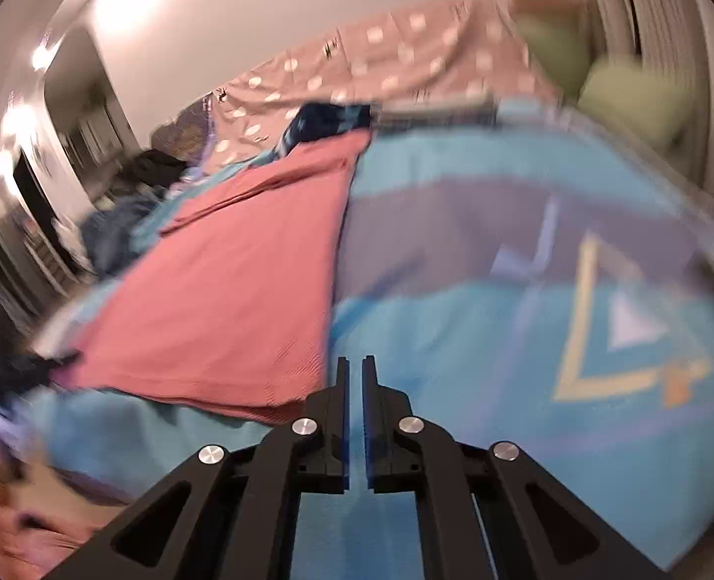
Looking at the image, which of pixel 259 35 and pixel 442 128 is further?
pixel 259 35

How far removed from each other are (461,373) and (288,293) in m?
0.129

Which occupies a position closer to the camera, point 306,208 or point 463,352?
point 463,352

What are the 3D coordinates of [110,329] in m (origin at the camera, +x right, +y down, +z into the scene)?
(-0.283, 0.046, 0.264)

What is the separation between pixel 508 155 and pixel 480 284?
25.3 cm

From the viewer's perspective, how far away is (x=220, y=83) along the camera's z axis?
123.1 cm

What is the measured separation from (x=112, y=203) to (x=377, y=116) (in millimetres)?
1417

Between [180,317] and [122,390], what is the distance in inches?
3.32

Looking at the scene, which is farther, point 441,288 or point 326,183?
point 326,183

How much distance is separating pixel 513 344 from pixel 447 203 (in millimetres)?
154

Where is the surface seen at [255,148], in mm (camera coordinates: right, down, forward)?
(-377, -524, 1003)

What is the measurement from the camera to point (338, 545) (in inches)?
3.49

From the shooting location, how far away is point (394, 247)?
0.723 ft

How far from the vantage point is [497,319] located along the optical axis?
148mm

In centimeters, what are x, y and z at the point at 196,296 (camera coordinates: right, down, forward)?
(-14.6, 0.7, 25.1)

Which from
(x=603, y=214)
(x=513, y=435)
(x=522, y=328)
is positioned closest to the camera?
(x=513, y=435)

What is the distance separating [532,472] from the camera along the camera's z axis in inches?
2.18

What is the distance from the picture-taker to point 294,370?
155mm

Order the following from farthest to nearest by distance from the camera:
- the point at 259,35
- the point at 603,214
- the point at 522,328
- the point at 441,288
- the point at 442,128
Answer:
the point at 259,35 > the point at 442,128 > the point at 603,214 > the point at 441,288 > the point at 522,328

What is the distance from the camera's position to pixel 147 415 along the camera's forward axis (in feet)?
0.528

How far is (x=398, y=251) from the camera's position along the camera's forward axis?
8.53 inches

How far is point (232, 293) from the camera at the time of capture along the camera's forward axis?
238 mm

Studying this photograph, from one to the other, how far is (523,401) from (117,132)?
438.7 cm
